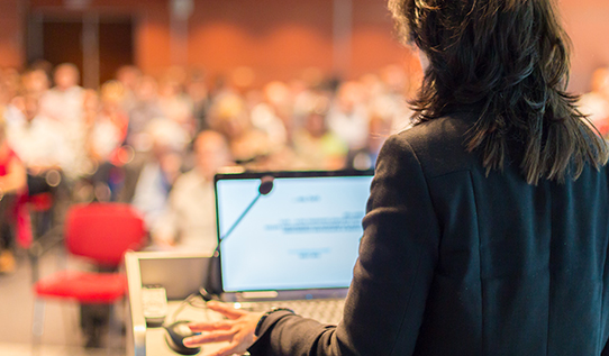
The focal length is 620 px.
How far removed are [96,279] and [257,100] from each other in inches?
238

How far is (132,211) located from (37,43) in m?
8.77

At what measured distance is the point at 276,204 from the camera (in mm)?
1618

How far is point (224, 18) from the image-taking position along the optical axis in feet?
33.9

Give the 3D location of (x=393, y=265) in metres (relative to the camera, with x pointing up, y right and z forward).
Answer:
(-0.12, 0.13, 0.87)

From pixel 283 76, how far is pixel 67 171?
512 centimetres

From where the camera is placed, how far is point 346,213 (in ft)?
5.40

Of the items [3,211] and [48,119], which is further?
[48,119]

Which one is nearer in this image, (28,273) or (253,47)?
(28,273)

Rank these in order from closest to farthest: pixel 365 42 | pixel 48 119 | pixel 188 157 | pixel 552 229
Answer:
pixel 552 229
pixel 188 157
pixel 48 119
pixel 365 42

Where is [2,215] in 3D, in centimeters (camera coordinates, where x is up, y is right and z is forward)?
(-30, -244, 511)

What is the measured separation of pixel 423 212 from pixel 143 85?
803 cm

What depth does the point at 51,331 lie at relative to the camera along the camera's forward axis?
4017mm

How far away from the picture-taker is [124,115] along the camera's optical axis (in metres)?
7.82

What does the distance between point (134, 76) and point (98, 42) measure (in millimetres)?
2344

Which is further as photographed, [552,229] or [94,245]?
[94,245]

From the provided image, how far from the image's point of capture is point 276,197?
162cm

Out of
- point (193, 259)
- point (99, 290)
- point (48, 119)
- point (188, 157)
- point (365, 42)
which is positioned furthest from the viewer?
point (365, 42)

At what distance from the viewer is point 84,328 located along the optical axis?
12.4ft

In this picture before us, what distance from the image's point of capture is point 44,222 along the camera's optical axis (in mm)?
5875

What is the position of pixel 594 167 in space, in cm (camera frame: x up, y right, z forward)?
(2, 46, 96)

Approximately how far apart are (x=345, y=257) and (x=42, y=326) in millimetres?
3117

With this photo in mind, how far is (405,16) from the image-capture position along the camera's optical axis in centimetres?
99
